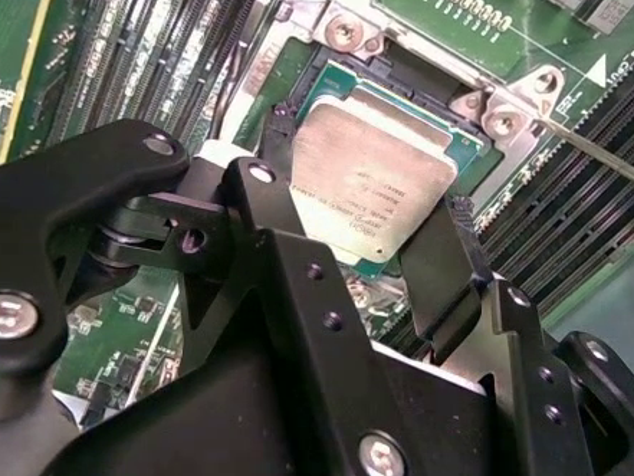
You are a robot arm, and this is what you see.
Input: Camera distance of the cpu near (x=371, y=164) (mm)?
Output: Roughly 146 mm.
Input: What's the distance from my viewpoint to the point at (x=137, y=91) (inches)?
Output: It's about 5.6 in away.
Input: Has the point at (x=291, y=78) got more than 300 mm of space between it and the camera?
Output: No
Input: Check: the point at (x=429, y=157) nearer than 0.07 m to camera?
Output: No
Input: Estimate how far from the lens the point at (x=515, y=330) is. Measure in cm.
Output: About 10.9 cm.
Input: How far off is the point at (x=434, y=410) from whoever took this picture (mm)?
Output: About 85 mm from the camera.
